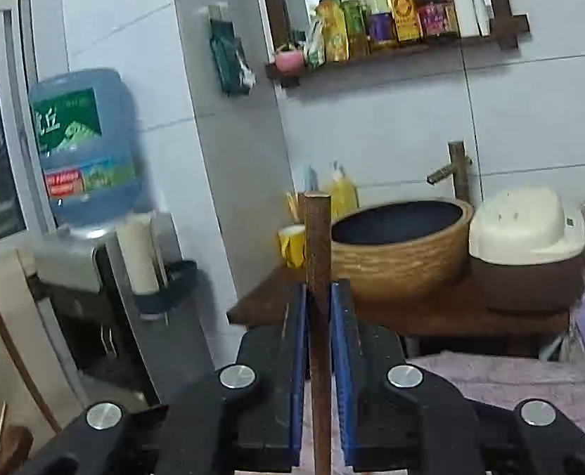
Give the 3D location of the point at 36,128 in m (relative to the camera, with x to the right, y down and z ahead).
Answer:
(-0.647, -0.251, 0.926)

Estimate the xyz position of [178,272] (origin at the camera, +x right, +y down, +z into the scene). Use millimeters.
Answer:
(-282, 92, 1051)

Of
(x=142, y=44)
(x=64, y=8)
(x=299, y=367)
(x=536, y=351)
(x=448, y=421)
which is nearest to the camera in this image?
(x=448, y=421)

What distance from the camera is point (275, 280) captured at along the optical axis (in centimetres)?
121.2

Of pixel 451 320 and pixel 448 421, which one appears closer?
pixel 448 421

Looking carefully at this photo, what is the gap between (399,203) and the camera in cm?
116.8

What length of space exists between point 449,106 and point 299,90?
0.463 m

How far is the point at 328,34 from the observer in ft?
3.568

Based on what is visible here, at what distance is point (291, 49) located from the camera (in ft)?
3.810

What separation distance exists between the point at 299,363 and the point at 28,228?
1275 mm

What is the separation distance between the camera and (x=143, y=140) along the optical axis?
1100 millimetres

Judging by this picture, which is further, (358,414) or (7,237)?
(7,237)

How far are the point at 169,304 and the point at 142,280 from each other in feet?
0.290

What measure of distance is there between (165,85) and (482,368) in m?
0.938

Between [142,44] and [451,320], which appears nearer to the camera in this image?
[451,320]

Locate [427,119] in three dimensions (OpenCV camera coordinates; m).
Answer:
(0.377, -0.326, 1.132)

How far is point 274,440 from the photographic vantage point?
7.0 centimetres

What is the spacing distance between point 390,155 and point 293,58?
39.7cm

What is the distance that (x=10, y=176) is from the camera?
1.077 meters

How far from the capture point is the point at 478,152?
1099mm

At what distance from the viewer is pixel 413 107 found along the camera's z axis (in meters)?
1.138

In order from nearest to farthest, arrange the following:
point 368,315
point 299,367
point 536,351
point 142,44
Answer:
point 299,367 < point 536,351 < point 368,315 < point 142,44

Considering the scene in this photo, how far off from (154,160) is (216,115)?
21.0 centimetres
